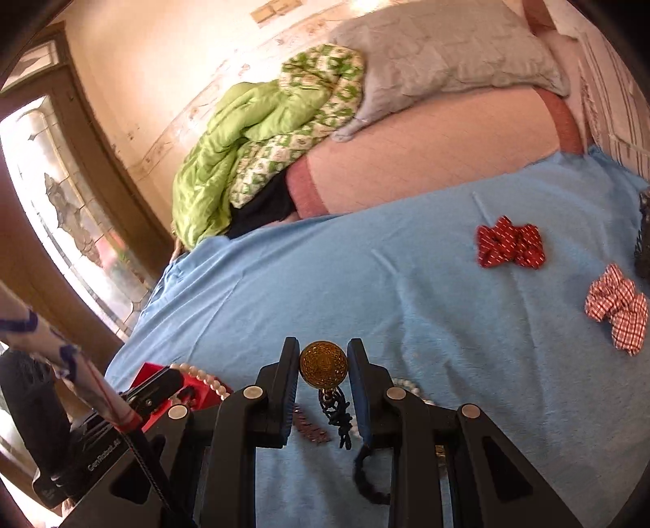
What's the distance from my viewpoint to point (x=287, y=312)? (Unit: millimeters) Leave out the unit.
365
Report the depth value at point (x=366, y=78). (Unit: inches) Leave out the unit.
16.1
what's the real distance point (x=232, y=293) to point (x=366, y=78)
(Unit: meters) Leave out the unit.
0.557
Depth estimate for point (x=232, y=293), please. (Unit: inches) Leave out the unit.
19.3
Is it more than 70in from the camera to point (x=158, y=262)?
No.
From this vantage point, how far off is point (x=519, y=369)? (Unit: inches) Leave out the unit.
5.9
